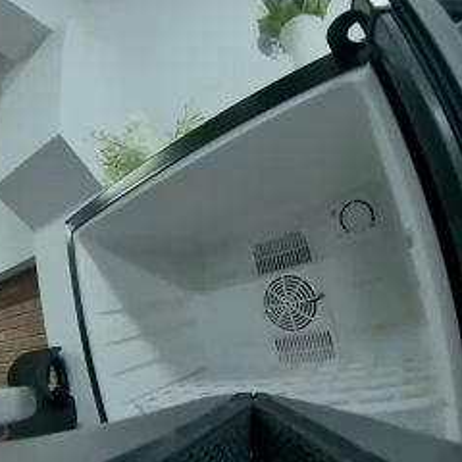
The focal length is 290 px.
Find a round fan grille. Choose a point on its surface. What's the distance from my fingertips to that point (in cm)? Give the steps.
Where the fingertips would meet: pixel (231, 393), depth ≈ 10.7 cm
Round fan grille: pixel (293, 301), depth ≈ 39.9 cm
Ahead = object depth − fingertip depth = 39.9 − 10.7 = 29.2 cm
Right of the fingertips ≈ 6.9 cm
Down from the fingertips ≈ 0.8 cm
Distance = √(ahead² + right² + down²) = √(29.2² + 6.9² + 0.8²) = 30.0 cm
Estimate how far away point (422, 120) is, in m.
0.12
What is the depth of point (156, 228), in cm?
35.6
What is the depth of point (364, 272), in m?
0.35
